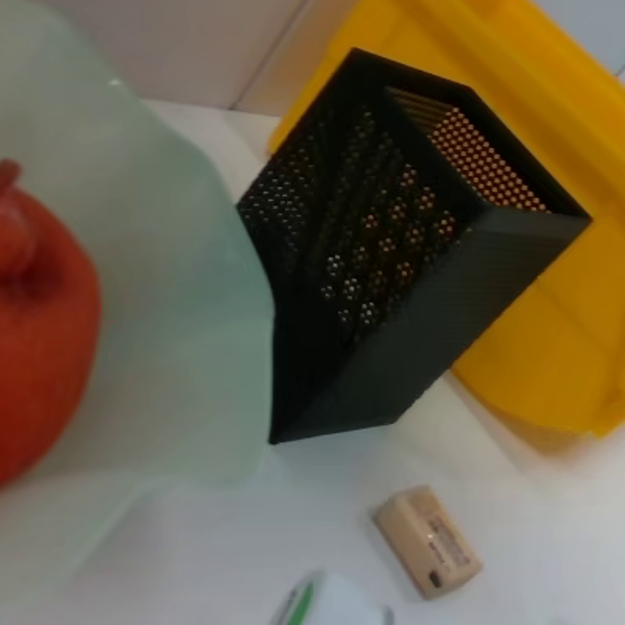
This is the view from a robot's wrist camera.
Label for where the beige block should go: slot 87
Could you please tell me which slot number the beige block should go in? The beige block should go in slot 87.
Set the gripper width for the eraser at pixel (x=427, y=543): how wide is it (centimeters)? 2.3 cm
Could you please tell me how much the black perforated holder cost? Can't tell from the photo
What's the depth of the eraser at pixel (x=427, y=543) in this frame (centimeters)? 29.8 cm
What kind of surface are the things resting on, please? They are resting on a smooth white surface.
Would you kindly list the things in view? Red fruit-like object, pale green wavy-edged dish, black perforated holder, yellow container, small beige block, white-and-green object
